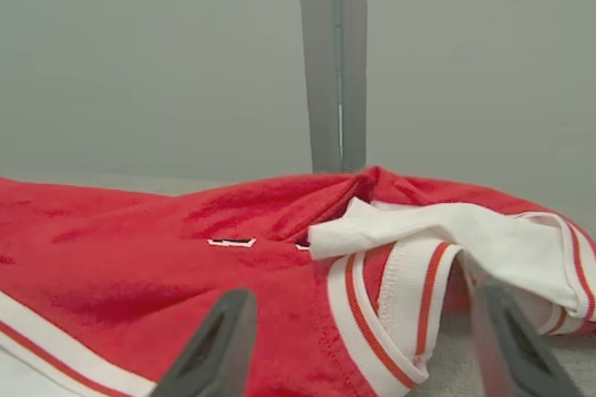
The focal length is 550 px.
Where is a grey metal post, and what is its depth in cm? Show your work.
Position in the image: (325, 21)
Opposite edges: (301, 17), (367, 17)
Span in pixels = 367 − 301 = 66 px
Actual span ≈ 7.4 cm
Distance = focal length × actual span / span in pixels = 550 × 7.4 / 66 = 61.7 cm
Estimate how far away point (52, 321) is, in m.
0.23
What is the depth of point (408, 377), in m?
0.20
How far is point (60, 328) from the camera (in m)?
0.23
